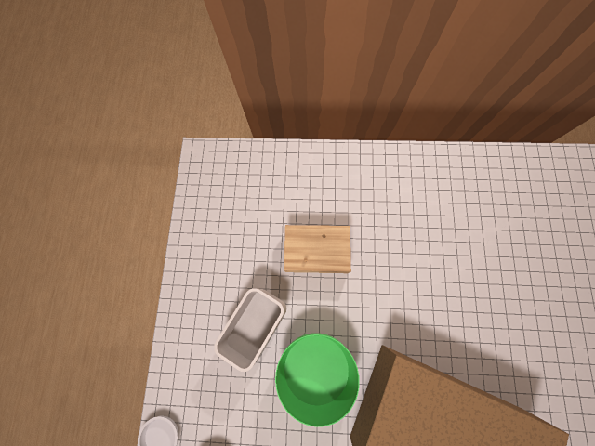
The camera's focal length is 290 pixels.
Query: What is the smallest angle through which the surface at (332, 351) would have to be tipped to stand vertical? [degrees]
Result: 90
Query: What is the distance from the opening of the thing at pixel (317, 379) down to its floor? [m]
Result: 0.04
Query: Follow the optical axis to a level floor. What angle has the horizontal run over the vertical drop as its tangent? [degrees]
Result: 14
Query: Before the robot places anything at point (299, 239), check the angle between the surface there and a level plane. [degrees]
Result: 0
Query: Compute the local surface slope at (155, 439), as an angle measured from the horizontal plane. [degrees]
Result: 0
